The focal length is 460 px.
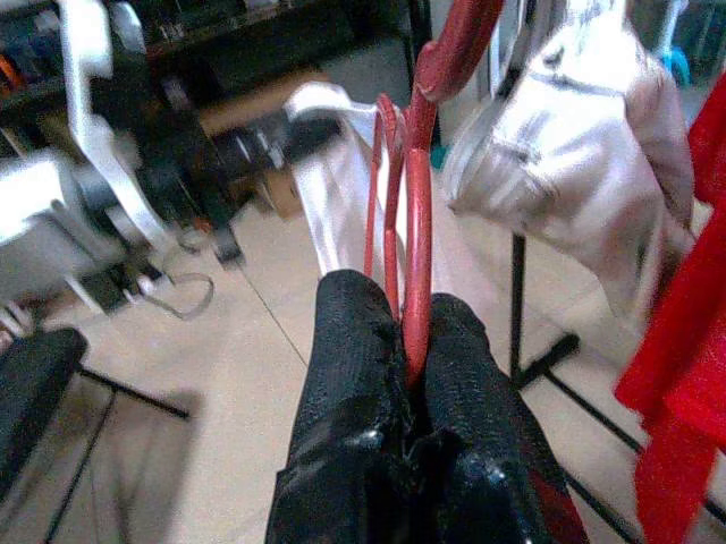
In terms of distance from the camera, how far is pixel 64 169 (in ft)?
0.659

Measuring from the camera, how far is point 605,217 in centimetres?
45.1

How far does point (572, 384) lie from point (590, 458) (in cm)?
16.0

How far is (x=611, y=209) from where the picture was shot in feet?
1.450

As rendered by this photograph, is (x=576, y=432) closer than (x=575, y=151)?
No

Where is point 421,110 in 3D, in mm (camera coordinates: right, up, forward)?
(10, 26, 74)

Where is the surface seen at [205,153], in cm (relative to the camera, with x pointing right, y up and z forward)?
(-7.4, 5.5, 22.2)

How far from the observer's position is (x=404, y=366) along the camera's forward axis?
68mm

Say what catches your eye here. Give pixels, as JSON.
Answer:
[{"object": "red hanger", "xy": [419, 217]}]

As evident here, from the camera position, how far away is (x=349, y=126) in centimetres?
23.1

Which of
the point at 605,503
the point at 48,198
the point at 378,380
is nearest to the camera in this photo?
the point at 378,380

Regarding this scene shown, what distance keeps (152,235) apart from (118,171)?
0.033m

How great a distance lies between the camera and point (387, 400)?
0.060 m

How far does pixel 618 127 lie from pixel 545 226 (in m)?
0.149

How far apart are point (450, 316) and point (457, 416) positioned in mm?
24

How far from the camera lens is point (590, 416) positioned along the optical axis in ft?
3.062

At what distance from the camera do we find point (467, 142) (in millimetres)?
613

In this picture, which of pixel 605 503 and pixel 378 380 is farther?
pixel 605 503
